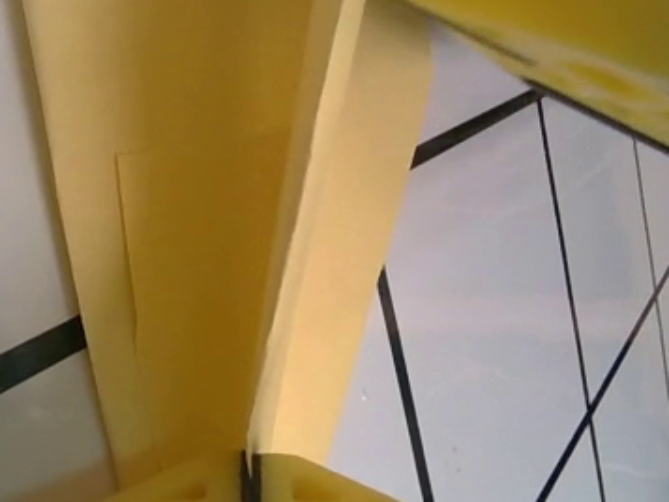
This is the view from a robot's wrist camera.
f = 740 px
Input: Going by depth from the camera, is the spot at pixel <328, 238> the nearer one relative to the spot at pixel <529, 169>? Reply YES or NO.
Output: YES
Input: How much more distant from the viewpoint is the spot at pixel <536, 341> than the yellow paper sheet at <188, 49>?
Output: roughly 11.4 centimeters
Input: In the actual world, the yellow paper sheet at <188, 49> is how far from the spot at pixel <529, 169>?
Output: roughly 13.6 centimeters
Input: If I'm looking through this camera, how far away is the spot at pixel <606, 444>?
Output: roughly 25.4 centimeters
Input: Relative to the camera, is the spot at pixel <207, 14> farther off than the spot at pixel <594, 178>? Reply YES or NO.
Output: NO
